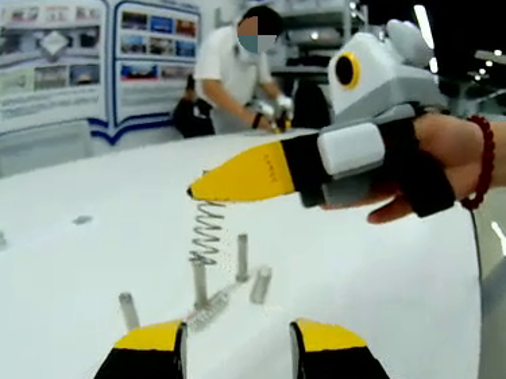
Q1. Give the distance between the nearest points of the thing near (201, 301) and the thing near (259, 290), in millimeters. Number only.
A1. 45

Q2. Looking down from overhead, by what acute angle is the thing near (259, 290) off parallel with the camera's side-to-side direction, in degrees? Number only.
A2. 78

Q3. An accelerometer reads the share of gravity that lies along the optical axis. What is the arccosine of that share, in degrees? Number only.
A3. 72

